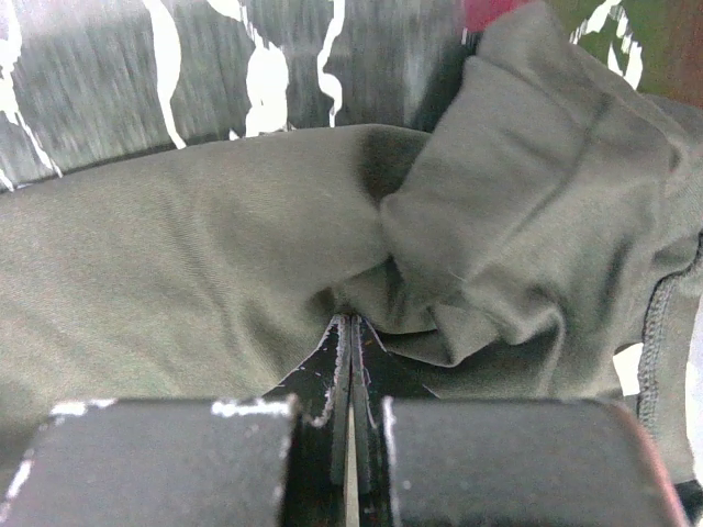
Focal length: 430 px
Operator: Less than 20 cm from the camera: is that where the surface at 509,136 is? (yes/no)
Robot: yes
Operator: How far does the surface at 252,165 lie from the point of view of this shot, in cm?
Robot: 12.8 cm
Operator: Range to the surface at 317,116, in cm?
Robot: 12.7 cm
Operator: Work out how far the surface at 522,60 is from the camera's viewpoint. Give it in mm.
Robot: 126 mm
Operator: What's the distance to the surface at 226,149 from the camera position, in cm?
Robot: 12.5 cm
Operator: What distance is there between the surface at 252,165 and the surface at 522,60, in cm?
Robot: 8.5 cm
